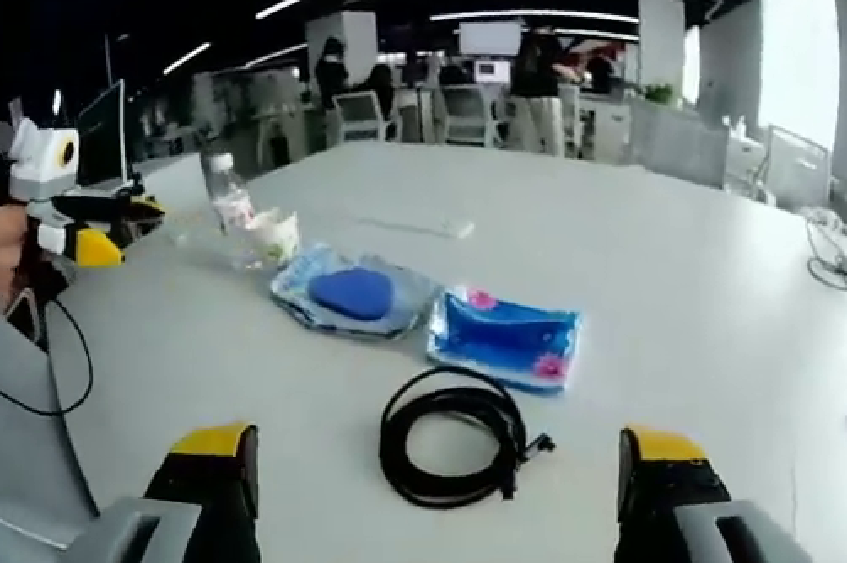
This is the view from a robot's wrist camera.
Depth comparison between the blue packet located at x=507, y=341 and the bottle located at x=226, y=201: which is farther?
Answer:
The bottle
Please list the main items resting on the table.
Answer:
Bottle, cup, two blue packets, coiled black cable
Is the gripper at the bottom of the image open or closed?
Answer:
The gripper is open.
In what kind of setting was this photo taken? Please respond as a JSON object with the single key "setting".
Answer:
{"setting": "office"}
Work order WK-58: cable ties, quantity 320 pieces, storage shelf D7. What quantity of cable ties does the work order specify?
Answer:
320 pieces
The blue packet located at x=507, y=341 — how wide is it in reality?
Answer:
5.4 inches
